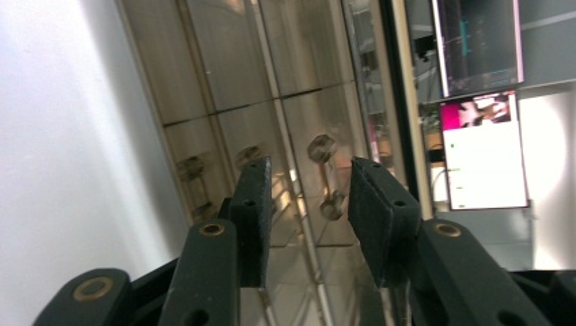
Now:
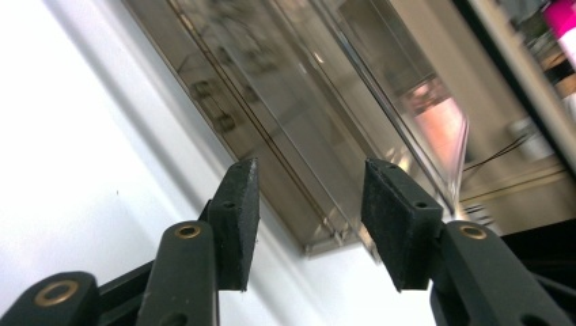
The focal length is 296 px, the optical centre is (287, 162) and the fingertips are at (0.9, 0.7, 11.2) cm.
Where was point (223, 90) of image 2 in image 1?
[214, 165]
